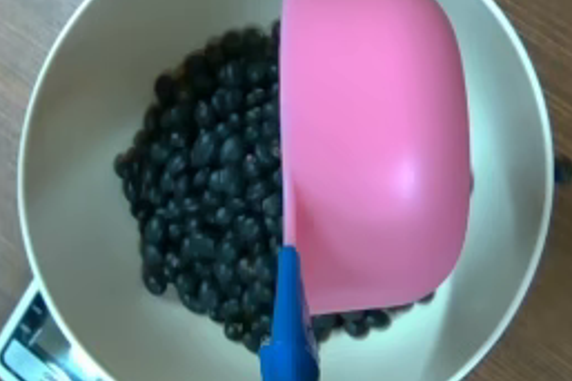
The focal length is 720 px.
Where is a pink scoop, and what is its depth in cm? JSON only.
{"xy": [375, 139], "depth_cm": 13.0}
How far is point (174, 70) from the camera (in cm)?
28.4
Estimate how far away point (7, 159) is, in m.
0.349
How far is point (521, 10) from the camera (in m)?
0.316
